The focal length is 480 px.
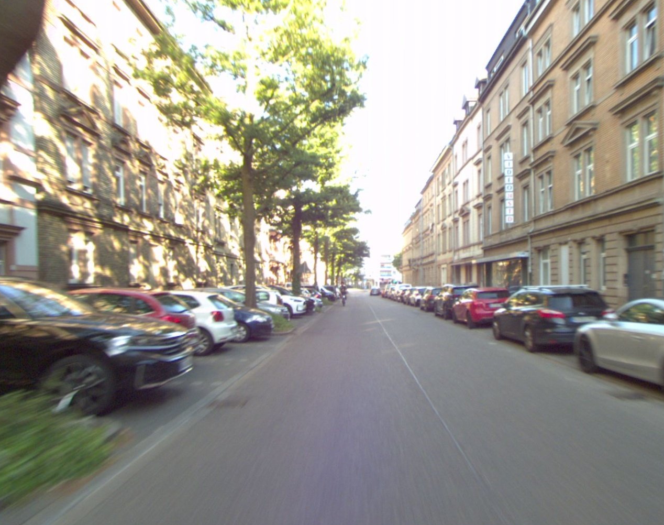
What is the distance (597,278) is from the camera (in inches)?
718

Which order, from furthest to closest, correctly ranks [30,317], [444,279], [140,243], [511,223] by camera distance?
[444,279] > [511,223] > [140,243] > [30,317]

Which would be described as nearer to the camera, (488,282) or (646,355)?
(646,355)

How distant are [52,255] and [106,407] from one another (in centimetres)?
1357

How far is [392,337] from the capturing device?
48.9ft

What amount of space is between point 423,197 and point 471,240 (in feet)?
101

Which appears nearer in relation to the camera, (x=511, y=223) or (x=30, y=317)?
(x=30, y=317)

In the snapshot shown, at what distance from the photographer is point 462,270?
140ft

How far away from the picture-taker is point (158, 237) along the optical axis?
84.5 ft

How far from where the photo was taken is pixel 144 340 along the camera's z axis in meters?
6.13

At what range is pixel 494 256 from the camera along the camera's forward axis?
32.2 m

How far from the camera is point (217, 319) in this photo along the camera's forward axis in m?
10.8

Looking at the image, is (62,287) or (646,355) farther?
(62,287)

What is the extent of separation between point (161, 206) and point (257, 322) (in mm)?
16202

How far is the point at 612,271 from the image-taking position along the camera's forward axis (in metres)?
16.7

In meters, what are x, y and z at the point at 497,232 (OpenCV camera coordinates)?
(11.19, -1.97, 31.55)

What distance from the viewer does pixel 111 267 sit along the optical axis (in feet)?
68.0

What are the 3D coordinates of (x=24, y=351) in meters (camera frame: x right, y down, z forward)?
(-3.38, 1.00, 5.44)

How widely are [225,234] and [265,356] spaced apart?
27.9 meters

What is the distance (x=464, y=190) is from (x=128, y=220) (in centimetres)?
2841

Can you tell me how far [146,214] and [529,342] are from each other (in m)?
20.3

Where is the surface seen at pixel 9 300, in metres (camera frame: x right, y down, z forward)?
(-3.97, 0.49, 6.13)

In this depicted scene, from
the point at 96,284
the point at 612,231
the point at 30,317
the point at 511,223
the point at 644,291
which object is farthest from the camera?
the point at 511,223
